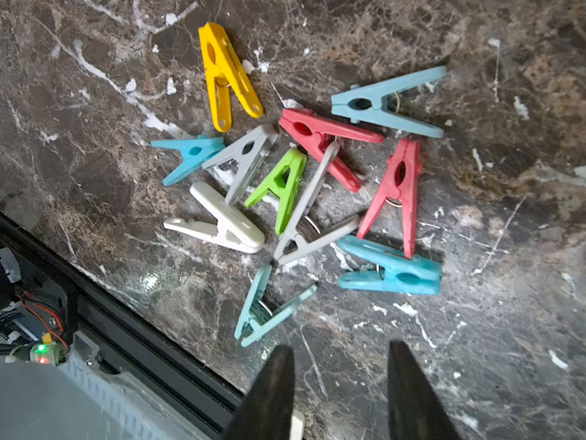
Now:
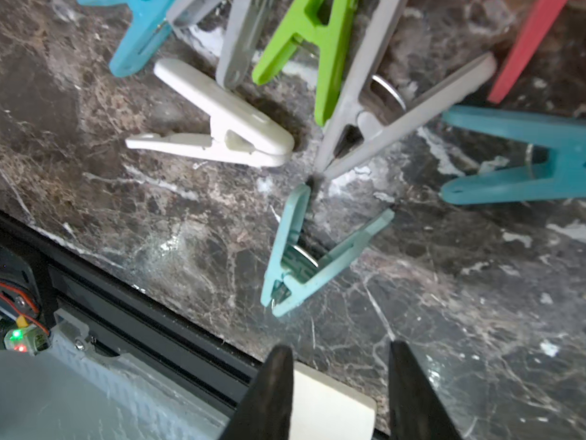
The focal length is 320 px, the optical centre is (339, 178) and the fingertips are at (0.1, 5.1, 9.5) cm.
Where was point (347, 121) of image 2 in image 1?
[290, 237]
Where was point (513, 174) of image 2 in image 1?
[370, 275]
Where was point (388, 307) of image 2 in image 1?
[313, 346]
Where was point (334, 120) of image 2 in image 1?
[284, 235]
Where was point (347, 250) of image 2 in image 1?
[289, 306]
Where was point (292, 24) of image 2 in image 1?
[268, 183]
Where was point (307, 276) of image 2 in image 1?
[264, 321]
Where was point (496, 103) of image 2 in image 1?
[362, 238]
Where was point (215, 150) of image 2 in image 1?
[218, 238]
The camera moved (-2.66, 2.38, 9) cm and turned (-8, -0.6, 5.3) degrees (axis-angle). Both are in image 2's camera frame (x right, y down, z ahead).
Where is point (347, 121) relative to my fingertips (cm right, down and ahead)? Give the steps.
In image 1: (290, 237)
Lens distortion: small, but non-square pixels can throw off triangulation
Estimated depth ~ 9.5 cm
Right of the camera = (x - centre x) * depth / focal length = (347 - 339) * 9.5 / 320 = 0.2 cm
Down from the camera = (y - centre y) * depth / focal length = (121 - 178) * 9.5 / 320 = -1.7 cm
Offset = (right, down, depth) - fingertips = (0.2, -1.7, 9.5) - (0.1, 5.1, 9.5) = (0.1, -6.8, 0.0) cm
Between the fingers? no
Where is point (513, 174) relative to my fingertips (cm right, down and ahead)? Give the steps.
In image 1: (370, 275)
Lens distortion: small
Corrected for the turn = (370, 275) rotated by (8, 0.6, -5.3) degrees = (379, 225)
Parallax in x = 379 - 513 = -134 px
Pixels from centre = 379 - 339 = 40 px
Depth = (focal length * move right - pixels from centre * move ahead) / parallax = (320 * (-2.66) - 40 * 9) / (-134) = (-851.2 - 360) / (-134) = -1211.2 / (-134) = 9.0 cm
Right of the camera = (x - centre x) * depth / focal length = (513 - 339) * 9.0 / 320 = 4.9 cm
Down from the camera = (y - centre y) * depth / focal length = (174 - 178) * 9.0 / 320 = -0.1 cm
Offset = (right, down, depth) - fingertips = (4.9, -0.1, 9.0) - (0.1, 5.1, 9.5) = (4.8, -5.2, -0.5) cm
Between the fingers? no
